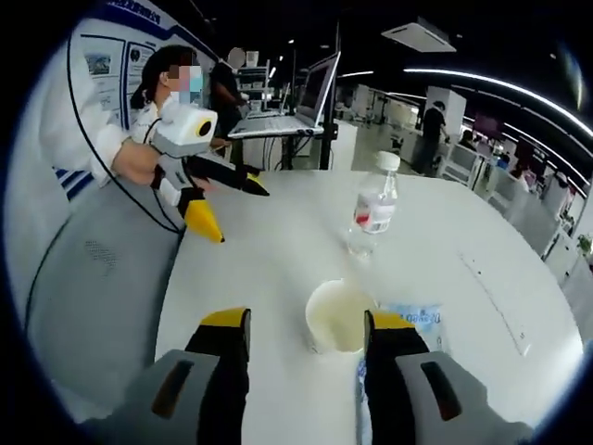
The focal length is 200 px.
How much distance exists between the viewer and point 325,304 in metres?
0.168

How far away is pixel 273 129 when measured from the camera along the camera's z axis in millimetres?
483

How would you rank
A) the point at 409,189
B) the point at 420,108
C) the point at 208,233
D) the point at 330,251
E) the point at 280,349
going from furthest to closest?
the point at 420,108 > the point at 409,189 > the point at 330,251 > the point at 280,349 > the point at 208,233

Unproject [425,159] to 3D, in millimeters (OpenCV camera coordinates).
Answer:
(2142, -1174, 2870)

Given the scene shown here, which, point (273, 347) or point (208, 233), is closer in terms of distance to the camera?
point (208, 233)

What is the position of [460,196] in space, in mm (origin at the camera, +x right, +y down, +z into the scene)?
(666, -128, 643)

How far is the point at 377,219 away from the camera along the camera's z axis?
265 millimetres

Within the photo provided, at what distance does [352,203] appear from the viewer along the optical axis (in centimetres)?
47.5

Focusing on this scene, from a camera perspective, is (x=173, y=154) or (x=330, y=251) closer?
(x=173, y=154)

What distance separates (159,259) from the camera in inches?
10.16

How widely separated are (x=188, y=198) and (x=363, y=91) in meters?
5.554

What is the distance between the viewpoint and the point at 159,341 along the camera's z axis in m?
0.163

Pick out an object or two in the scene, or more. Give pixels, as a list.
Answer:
- white paper cup (339, 314)

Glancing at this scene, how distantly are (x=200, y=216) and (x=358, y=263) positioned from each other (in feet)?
0.816

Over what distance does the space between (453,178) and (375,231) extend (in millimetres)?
2741

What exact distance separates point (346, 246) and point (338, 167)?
6.084 ft

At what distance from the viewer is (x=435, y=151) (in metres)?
2.632

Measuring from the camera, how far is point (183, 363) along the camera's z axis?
0.049 m
